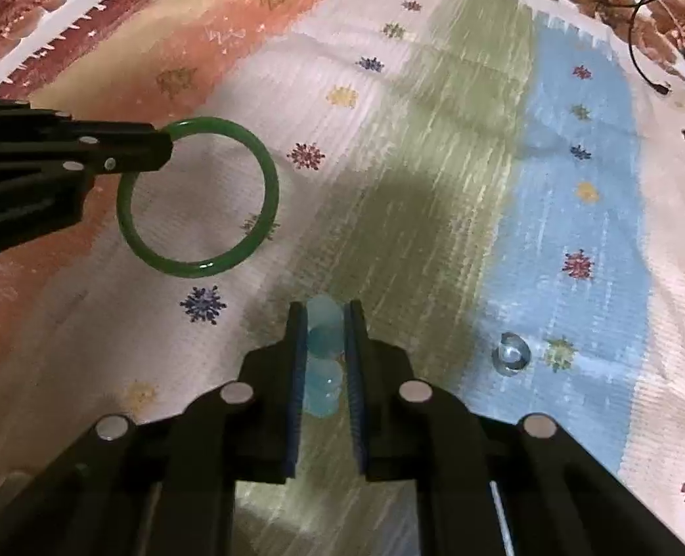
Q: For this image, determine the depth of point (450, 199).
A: 9.6 inches
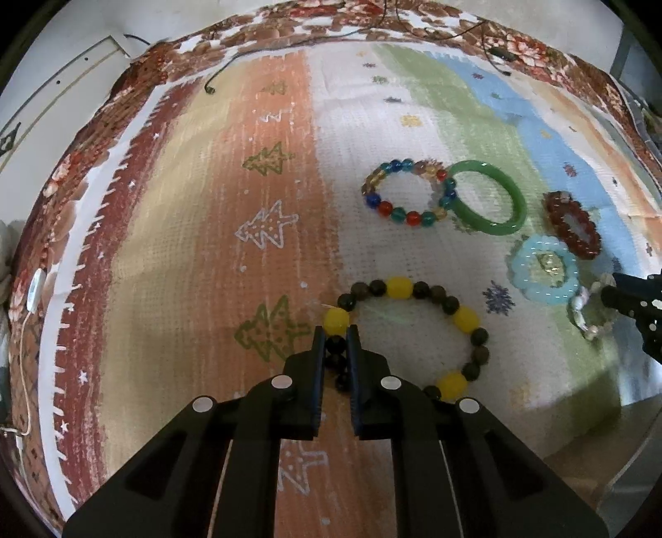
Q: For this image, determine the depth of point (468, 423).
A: 2.2 inches
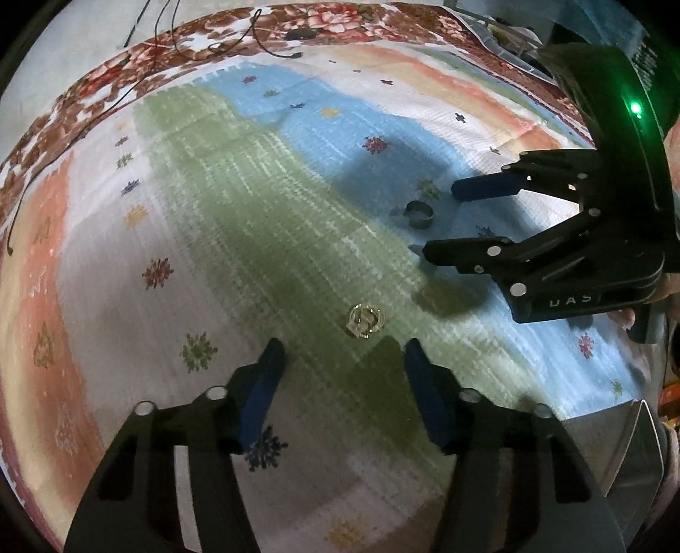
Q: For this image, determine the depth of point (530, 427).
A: 2.2 inches
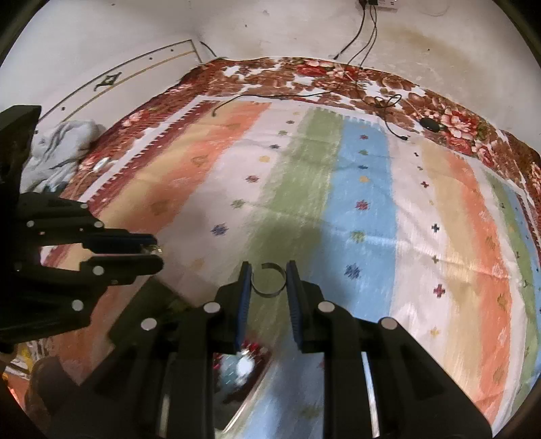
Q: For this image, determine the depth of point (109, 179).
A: 15.2 inches
